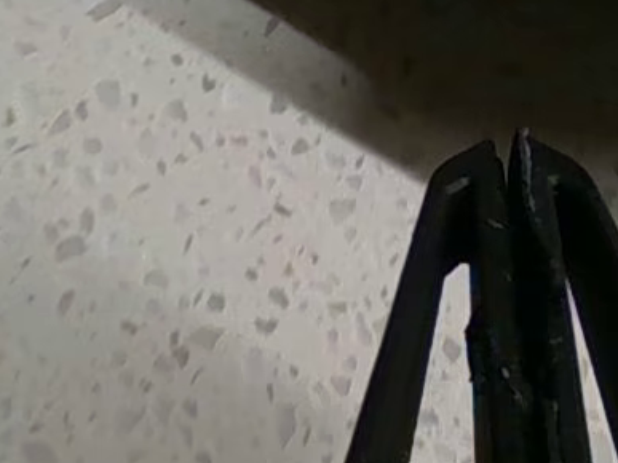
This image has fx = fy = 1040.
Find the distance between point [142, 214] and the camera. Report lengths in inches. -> 7.0 inches
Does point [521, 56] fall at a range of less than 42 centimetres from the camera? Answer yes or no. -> yes
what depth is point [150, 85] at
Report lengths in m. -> 0.178 metres
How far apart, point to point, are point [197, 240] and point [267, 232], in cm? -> 1.2 centimetres
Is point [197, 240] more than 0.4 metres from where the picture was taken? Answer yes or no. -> no
